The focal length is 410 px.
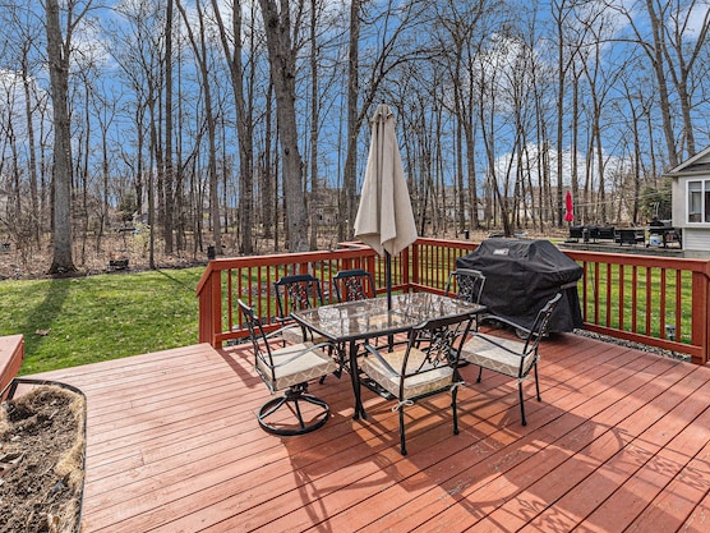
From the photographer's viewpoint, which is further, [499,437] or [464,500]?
[499,437]

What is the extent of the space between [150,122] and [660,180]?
2442 cm

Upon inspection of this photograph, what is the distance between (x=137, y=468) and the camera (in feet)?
7.39

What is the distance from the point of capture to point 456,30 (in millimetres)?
13564

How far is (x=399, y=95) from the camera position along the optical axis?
1175cm

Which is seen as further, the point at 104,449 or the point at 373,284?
the point at 373,284

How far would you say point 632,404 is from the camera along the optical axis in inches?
120

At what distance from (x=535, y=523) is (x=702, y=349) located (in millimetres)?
2974

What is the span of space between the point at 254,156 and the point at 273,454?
1837 centimetres

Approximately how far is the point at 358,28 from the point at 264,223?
9992 millimetres

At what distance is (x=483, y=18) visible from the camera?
14.8 meters

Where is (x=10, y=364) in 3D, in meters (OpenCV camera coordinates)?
(-3.06, 0.87, 3.49)

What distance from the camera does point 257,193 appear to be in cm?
2048

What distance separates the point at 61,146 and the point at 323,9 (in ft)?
24.6

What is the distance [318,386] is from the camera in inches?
134

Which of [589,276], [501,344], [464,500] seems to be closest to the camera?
[464,500]

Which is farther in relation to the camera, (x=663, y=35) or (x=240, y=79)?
(x=663, y=35)

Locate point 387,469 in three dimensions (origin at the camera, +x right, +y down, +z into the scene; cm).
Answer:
(18, 112, 225)

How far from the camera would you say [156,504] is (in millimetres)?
1970

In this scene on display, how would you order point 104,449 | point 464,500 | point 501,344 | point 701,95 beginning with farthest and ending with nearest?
point 701,95 > point 501,344 > point 104,449 > point 464,500

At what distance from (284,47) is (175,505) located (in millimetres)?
6723

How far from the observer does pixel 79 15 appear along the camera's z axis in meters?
10.9

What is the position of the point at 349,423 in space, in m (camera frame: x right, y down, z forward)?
(-0.04, 1.06, 2.77)
